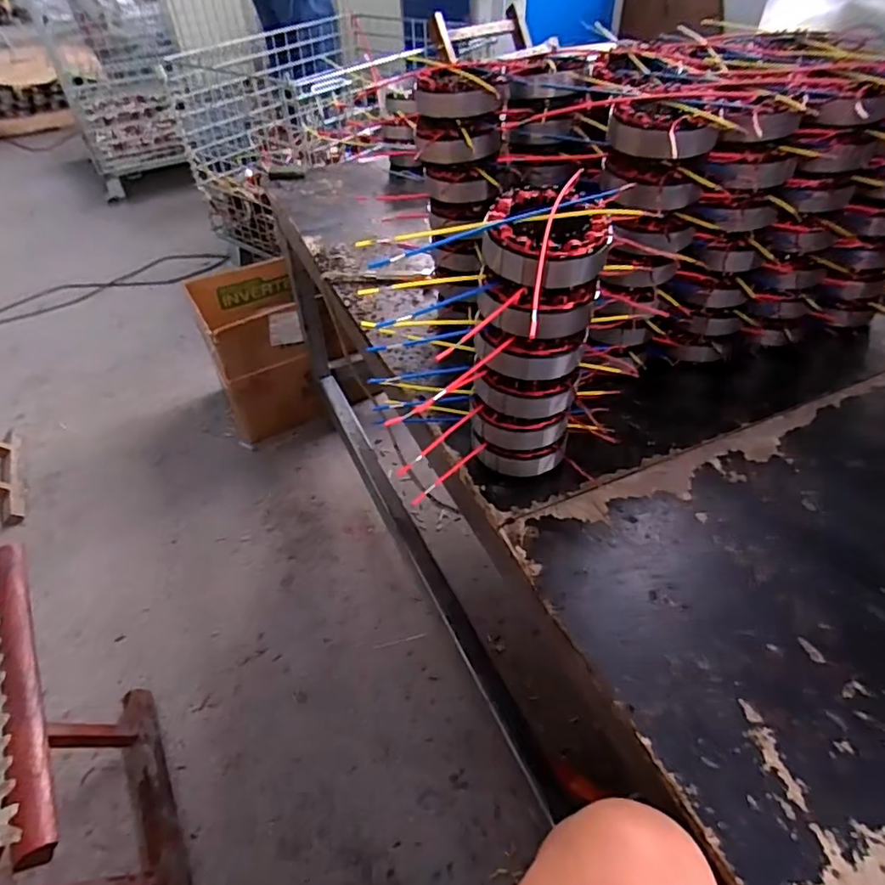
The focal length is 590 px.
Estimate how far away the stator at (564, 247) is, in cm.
42.0
